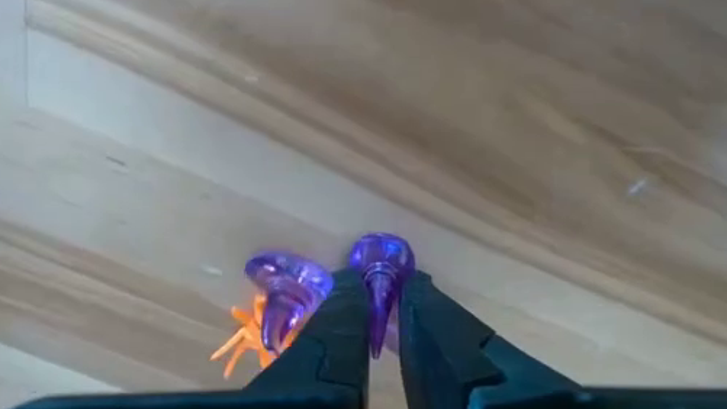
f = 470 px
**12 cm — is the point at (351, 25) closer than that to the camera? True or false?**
True

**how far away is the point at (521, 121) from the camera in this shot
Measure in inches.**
It's roughly 3.1 in from the lens.

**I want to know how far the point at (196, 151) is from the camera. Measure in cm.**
The depth is 8.7 cm.

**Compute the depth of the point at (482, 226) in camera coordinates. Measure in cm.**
I'd estimate 9.0 cm.

